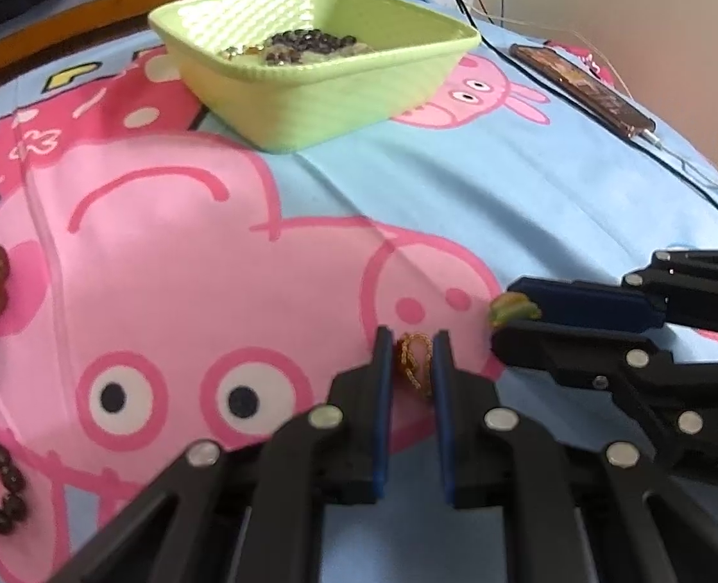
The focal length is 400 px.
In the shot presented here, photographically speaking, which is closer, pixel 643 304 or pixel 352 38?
pixel 643 304

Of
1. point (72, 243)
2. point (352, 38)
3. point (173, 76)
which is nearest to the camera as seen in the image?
point (72, 243)

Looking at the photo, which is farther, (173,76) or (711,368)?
(173,76)

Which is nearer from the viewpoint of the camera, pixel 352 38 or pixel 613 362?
pixel 613 362

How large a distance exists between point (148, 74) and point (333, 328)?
0.764 feet

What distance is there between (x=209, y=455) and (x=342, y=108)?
158 millimetres

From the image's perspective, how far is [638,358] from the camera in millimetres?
92

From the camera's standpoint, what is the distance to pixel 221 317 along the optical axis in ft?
0.421

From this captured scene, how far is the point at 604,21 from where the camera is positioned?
380mm

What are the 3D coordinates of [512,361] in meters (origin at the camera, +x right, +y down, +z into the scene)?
(0.052, 0.025, 0.126)

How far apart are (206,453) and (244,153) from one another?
0.148 metres

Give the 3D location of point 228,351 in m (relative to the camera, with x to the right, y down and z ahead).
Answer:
(-0.042, 0.020, 0.122)

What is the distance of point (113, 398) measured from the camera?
0.106m

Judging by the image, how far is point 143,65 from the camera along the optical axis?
22.3 cm

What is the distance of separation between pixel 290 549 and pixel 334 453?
0.091 feet

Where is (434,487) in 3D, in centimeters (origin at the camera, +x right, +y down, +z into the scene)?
(2.0, 5.8, 10.5)

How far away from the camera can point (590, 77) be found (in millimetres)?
323

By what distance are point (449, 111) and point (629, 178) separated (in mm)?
138

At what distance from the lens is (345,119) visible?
0.604ft

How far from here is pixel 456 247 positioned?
0.160 metres

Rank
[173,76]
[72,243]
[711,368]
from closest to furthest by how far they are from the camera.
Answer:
[711,368]
[72,243]
[173,76]

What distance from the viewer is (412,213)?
16.7cm
